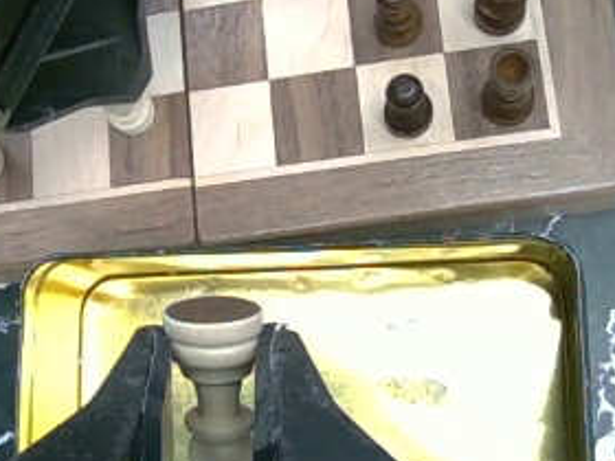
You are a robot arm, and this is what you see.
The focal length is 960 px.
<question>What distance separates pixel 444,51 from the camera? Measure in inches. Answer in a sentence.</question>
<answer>I'd estimate 12.5 in.</answer>
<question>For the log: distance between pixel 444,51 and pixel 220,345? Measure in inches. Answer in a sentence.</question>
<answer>I'd say 8.0 in.</answer>
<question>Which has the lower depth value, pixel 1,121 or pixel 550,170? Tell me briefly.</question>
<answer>Pixel 1,121, by the look of it.</answer>
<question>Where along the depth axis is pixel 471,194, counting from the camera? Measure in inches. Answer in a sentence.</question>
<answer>I'd say 12.1 in.</answer>
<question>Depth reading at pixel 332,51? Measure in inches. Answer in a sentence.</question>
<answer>I'd estimate 12.8 in.</answer>
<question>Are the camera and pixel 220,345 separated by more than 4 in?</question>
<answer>Yep.</answer>
